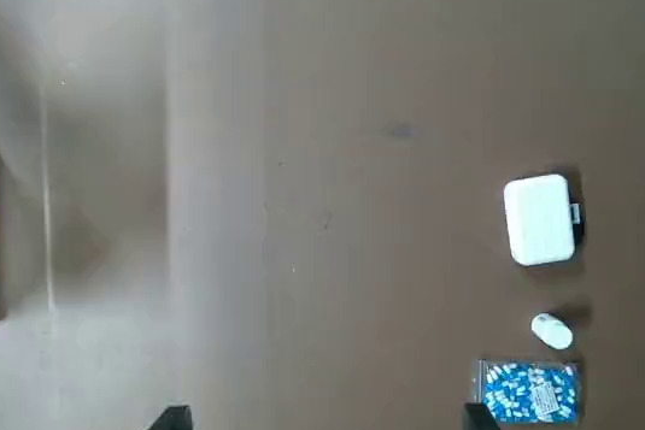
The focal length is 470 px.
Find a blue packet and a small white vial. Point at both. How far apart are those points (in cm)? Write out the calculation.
Blue packet: at (522, 393), depth ~ 62.7 cm
Small white vial: at (555, 334), depth ~ 58.1 cm
Gap across the image ~ 9.2 cm
Depth gap = 62.7 - 58.1 = 4.6 cm
Total distance = sqrt(gap across the image**2 + depth gap**2) = sqrt(9.2**2 + 4.6**2) = 10.3 cm
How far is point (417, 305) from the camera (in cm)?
62.5
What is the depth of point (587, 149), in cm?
60.3
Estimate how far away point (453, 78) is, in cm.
59.6
